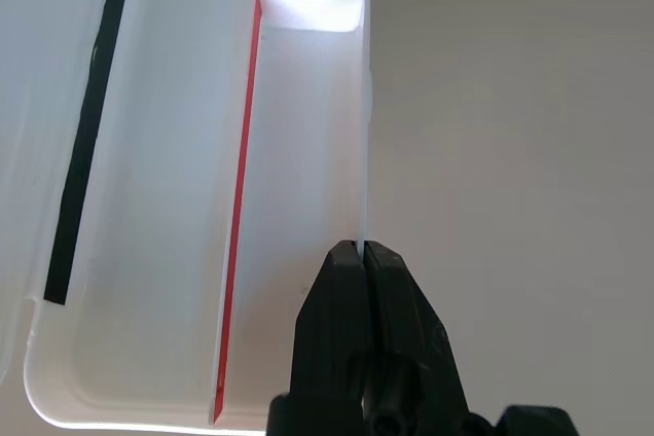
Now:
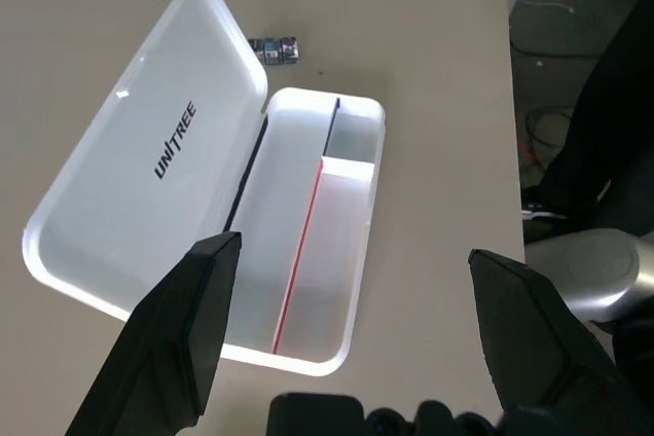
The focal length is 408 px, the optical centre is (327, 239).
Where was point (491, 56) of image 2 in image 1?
out of view
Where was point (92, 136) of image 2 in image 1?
out of view
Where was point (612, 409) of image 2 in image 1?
on the gripper
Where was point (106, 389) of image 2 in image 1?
on the gripper
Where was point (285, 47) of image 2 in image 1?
out of view
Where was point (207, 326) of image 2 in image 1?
on the gripper
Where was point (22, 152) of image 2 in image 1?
out of view
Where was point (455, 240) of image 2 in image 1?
[639, 142]
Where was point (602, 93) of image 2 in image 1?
out of view
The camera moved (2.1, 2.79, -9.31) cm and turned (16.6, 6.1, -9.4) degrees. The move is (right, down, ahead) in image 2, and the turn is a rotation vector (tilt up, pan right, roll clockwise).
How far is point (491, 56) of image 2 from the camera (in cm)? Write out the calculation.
In image 1: out of view, so can't triangulate
Depth by eye ≈ 35.2 cm
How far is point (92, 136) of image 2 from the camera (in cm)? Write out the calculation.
In image 1: out of view, so can't triangulate
Depth by eye ≈ 17.4 cm
